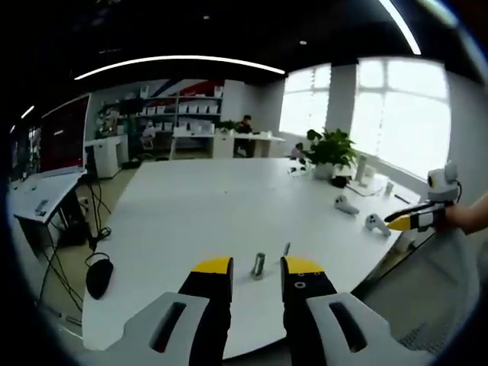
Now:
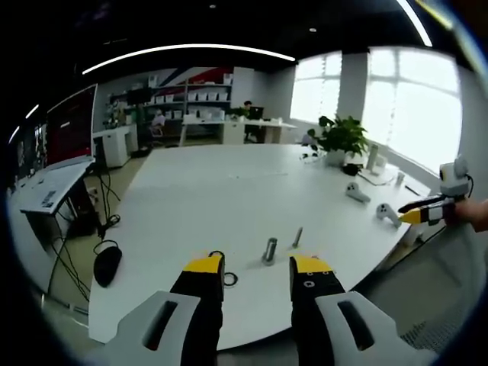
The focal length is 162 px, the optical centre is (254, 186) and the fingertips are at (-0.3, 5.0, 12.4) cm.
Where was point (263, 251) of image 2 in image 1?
[251, 266]
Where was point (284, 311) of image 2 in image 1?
[277, 322]
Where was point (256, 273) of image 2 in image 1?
[246, 287]
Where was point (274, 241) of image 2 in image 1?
[262, 256]
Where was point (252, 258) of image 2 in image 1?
[241, 273]
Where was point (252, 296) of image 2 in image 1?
[243, 309]
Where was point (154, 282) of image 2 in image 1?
[147, 294]
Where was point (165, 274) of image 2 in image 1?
[157, 286]
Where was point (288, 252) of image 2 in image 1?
[277, 265]
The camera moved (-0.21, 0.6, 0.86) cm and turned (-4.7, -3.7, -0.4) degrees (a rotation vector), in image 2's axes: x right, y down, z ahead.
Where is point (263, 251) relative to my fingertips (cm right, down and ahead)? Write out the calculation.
Match in image 1: (251, 266)
Lens distortion: small
With the camera's turn undone = (251, 266) rotated by (4.7, 3.7, 0.4) degrees = (261, 250)
Shift in x = 261 − 263 = -2 px, too small to triangulate
Depth by eye ≈ 35.5 cm
Right of the camera ≈ 2.0 cm
Down from the camera ≈ 15.0 cm
From the fingertips = (right, down, depth) − fingertips = (2.0, 15.0, 35.5) − (-0.3, 5.0, 12.4) = (2.3, 10.0, 23.1) cm
If I closed now, would that point be between the fingertips? no
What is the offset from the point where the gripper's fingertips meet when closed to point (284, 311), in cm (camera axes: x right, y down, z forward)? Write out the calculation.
Match in image 1: (277, 322)
Lens distortion: too large to triangulate
Depth by eye ≈ 22.3 cm
Right of the camera ≈ 5.3 cm
Down from the camera ≈ 22.4 cm
From the fingertips = (right, down, depth) − fingertips = (5.3, 22.4, 22.3) − (-0.3, 5.0, 12.4) = (5.6, 17.4, 9.9) cm
If I closed now, would that point be between the fingertips? no
